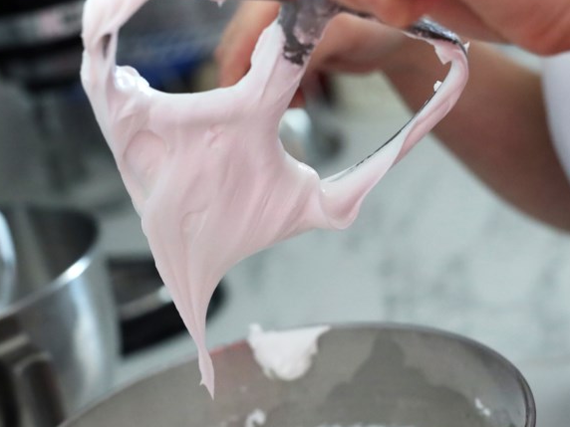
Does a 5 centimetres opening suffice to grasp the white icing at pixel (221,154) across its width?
no

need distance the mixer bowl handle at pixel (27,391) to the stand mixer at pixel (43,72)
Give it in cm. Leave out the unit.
39.4

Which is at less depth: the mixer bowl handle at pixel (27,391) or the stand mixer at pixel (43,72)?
mixer bowl handle

